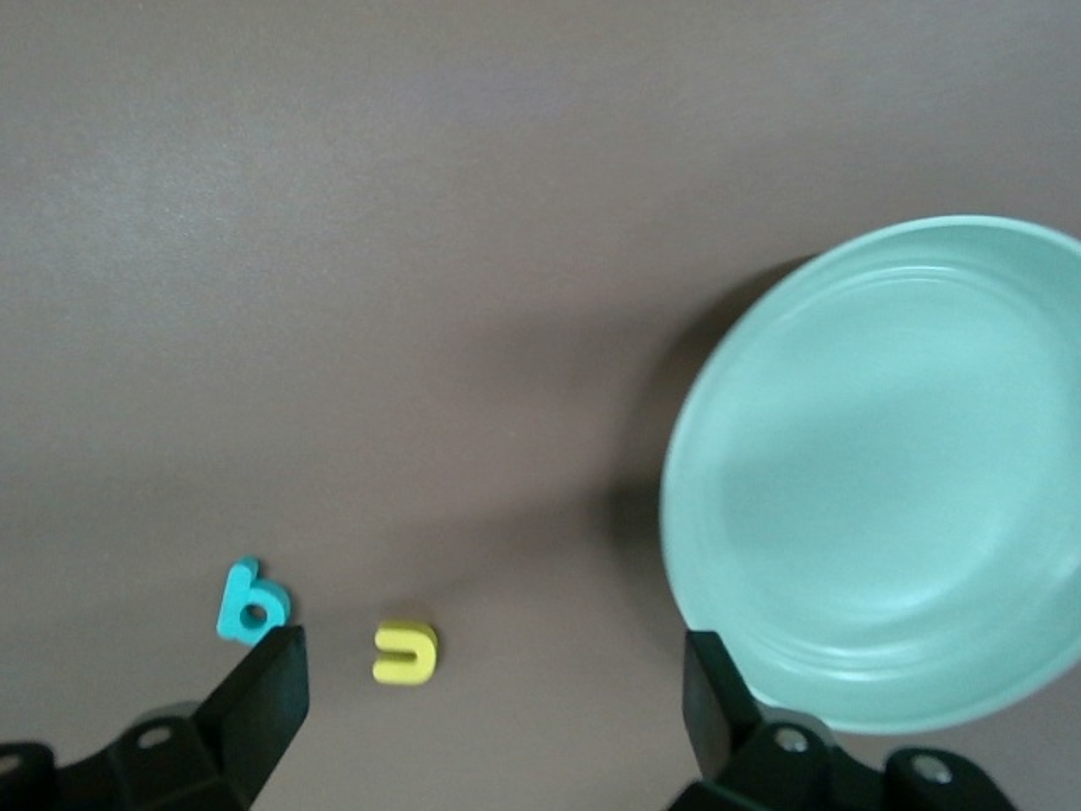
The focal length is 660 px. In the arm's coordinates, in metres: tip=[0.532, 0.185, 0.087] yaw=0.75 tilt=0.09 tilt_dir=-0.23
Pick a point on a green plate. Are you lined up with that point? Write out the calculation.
Green plate: pixel (879, 475)
Where the gripper would land: (502, 514)
Error right in the image ≈ 0.150 m
Error up in the image ≈ 0.012 m
Image right, in the arm's axes = (cos(yaw), sin(yaw)) = (cos(0.75), sin(0.75)) = (0.732, 0.682)
Image up, in the arm's axes = (-sin(yaw), cos(yaw)) = (-0.682, 0.732)
Move = error right × image right + error up × image up = 0.150 × (0.732, 0.682) + 0.012 × (-0.682, 0.732) = (0.102, 0.111) m
New position = tip + move = (0.532, 0.185) + (0.102, 0.111) = (0.634, 0.296) m
Length of the move = √(0.102² + 0.111²) = 0.151 m
Lined up (within 0.02 m)? 0.151 ≥ 0.02, so no
